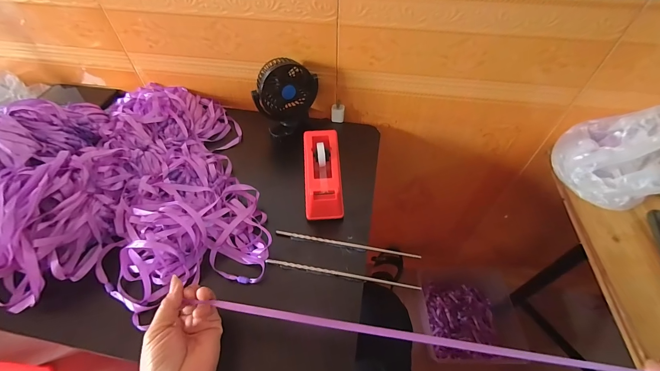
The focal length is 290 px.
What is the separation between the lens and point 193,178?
1.630 feet

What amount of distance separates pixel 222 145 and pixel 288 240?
10.88 inches

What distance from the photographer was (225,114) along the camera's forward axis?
647mm

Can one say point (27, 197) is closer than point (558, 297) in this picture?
Yes

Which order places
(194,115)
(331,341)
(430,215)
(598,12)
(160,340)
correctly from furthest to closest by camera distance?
(430,215) > (194,115) > (598,12) > (331,341) > (160,340)

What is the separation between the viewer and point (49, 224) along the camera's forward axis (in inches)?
15.41

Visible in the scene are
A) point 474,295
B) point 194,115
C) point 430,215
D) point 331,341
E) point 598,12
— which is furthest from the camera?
point 474,295

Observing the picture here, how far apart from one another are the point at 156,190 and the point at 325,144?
0.28 meters

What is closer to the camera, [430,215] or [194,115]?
[194,115]

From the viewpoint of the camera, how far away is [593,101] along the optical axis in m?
0.61

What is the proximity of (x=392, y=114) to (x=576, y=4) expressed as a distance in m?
0.33

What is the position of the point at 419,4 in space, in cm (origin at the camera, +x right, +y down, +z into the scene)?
(14.3, -29.1, 47.2)

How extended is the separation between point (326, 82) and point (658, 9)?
27.12 inches

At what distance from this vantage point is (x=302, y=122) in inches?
25.66

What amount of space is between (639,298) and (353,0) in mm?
616

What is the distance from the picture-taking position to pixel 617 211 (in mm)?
511

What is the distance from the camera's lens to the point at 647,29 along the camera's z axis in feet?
2.08

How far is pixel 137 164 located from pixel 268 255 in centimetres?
28.0

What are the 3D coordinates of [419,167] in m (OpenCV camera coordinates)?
(0.232, -0.047, 0.763)

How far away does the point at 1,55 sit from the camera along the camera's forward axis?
2.430 ft

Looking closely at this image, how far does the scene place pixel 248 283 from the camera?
16.44 inches

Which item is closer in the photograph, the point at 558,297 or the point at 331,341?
the point at 331,341

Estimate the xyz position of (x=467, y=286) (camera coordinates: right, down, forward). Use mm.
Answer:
(527, 386, 1127)
